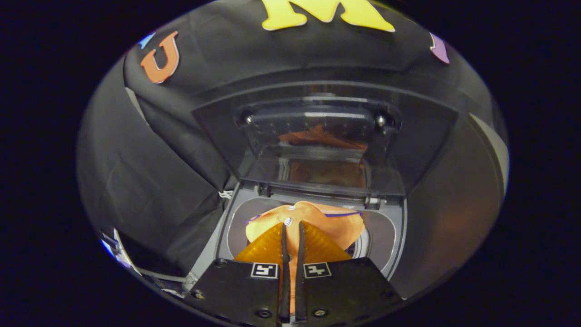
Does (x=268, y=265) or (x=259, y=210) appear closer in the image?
(x=268, y=265)

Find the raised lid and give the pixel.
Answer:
(317,136)

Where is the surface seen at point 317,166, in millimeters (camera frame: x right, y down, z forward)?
(34, 2, 212)

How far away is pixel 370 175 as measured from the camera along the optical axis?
20.3cm

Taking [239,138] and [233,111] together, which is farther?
[239,138]

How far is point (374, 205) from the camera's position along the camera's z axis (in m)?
0.242

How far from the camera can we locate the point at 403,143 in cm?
14.0

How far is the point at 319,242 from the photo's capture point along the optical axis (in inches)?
3.78

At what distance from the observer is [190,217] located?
0.850 m

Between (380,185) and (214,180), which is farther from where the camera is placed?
(214,180)

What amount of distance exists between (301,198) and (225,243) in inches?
8.07

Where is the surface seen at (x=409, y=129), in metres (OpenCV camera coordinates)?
(0.131, -0.047, 0.123)

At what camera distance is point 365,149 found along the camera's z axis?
16.2 cm

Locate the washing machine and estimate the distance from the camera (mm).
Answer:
(399, 227), 198 mm

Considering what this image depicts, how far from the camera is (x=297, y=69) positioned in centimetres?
34.8

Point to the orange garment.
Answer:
(336, 222)

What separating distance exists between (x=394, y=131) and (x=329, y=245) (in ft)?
0.483

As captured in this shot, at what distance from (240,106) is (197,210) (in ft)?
3.712

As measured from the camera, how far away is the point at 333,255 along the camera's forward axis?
7.8 cm

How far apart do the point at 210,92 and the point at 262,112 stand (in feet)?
1.587
